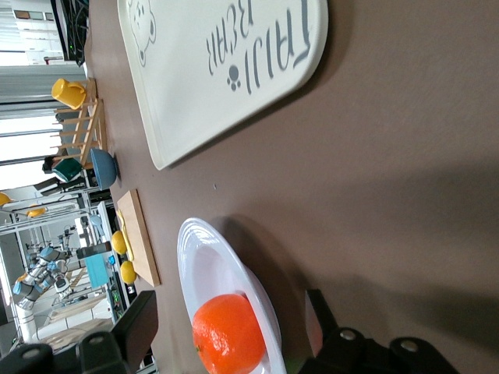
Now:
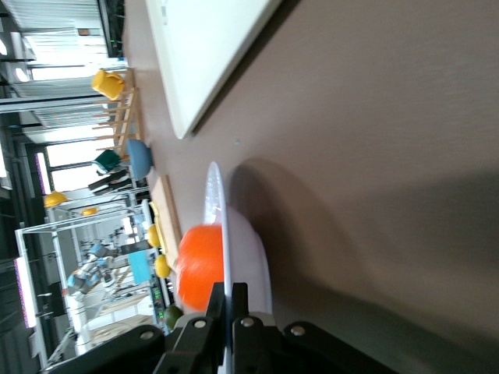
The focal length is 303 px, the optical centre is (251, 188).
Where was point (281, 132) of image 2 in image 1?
[253, 193]
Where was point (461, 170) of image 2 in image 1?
[359, 249]
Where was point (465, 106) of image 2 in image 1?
[359, 217]
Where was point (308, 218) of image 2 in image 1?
[273, 256]
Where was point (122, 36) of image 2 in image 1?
[83, 45]
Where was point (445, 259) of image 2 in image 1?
[353, 295]
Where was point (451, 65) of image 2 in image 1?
[353, 194]
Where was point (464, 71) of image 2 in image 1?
[358, 200]
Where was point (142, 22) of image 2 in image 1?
[112, 46]
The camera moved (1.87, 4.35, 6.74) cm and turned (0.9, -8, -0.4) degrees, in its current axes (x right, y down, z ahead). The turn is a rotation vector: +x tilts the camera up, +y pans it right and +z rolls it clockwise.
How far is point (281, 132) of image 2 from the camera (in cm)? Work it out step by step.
Match in image 1: (253, 193)
Lens distortion: small
Corrected for the turn = (253, 193) rotated by (-0.9, 8, 0.4) degrees = (296, 198)
Shift in y = 198 - 132 = 66 px
Pixels from centre = 198 - 188 = 10 px
Depth = (focal length * move down - pixels from centre * move ahead) / shift = (303 * 4.35 - 10 * 6.74) / 66 = (1318.05 - 67.4) / 66 = 1250.65 / 66 = 18.9 cm
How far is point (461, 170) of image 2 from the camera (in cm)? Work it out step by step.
Match in image 1: (359, 249)
Lens distortion: small
Corrected for the turn = (359, 249) rotated by (-0.9, 8, 0.4) degrees = (410, 259)
Shift in y = 259 - 170 = 89 px
Pixels from centre = 259 - 188 = 71 px
Depth = (focal length * move down - pixels from centre * move ahead) / shift = (303 * 4.35 - 71 * 6.74) / 89 = (1318.05 - 478.54) / 89 = 839.51 / 89 = 9.4 cm
